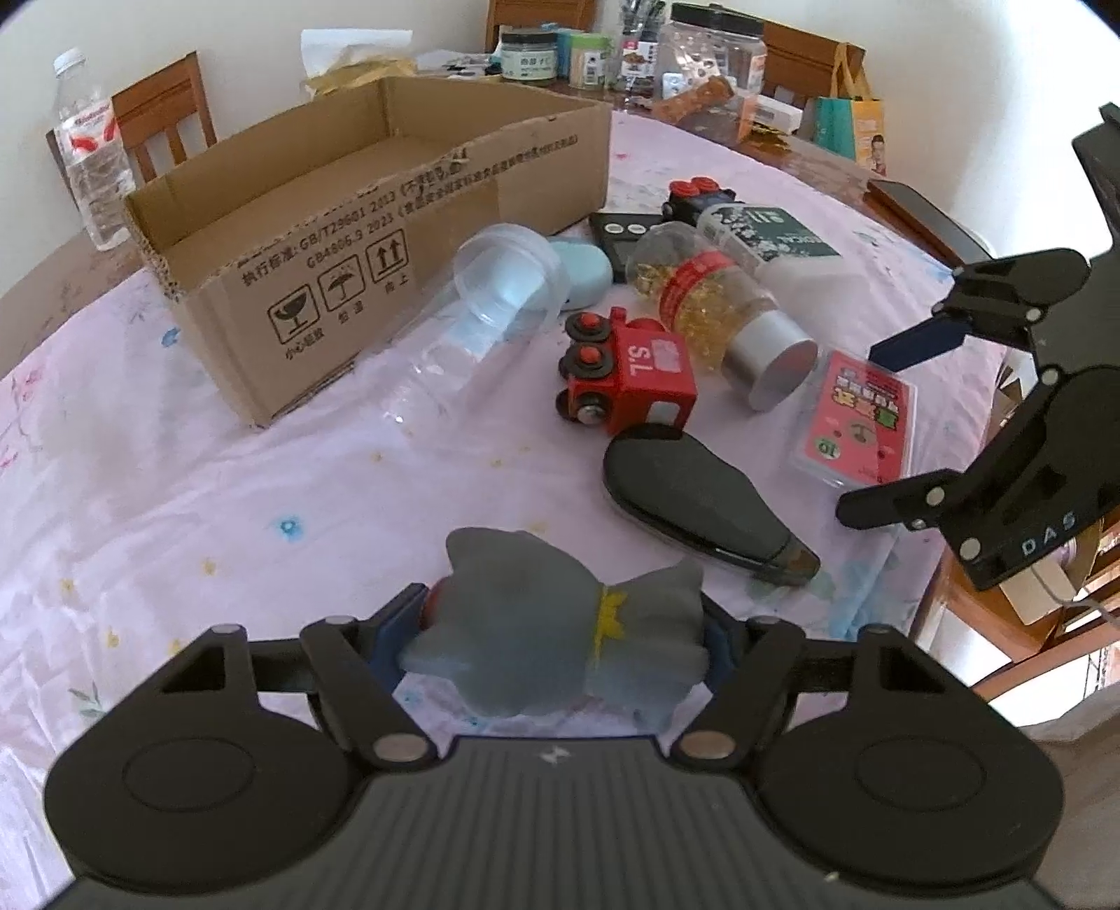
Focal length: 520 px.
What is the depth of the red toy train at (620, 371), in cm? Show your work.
Physical span ≈ 5.1 cm
Opposite edges: (558, 366), (694, 377)
Apparent span = √((694 - 558)² + (377 - 366)²) = 136 px
Distance = focal length · physical span / apparent span = 520 · 5.1 / 136 = 19.5 cm
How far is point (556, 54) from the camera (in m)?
0.50
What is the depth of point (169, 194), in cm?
26.1
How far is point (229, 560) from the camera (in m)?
0.17
